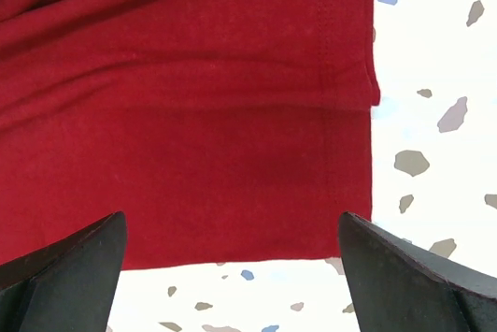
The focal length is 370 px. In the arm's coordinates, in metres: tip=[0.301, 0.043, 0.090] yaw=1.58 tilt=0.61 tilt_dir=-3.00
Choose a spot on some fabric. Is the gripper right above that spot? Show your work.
Fabric: at (186, 90)
Where the gripper would land: (243, 171)
Offset right in the picture ≈ -0.034 m
Offset up in the picture ≈ 0.049 m
Picture right, in the arm's axes = (cos(yaw), sin(yaw)) = (cos(1.58), sin(1.58)) = (-0.009, 1.000)
Picture up, in the arm's axes = (-sin(yaw), cos(yaw)) = (-1.000, -0.009)
Move = offset right * picture right + offset up * picture up = -0.034 * (-0.009, 1.000) + 0.049 * (-1.000, -0.009) = (-0.049, -0.034) m
Target = tip + move = (0.301, 0.043) + (-0.049, -0.034) = (0.252, 0.009) m
Length of the move = sqrt((-0.049)^2 + (-0.034)^2) = 0.060 m
Lined up (within 0.02 m)? 0.060 >= 0.02, so no
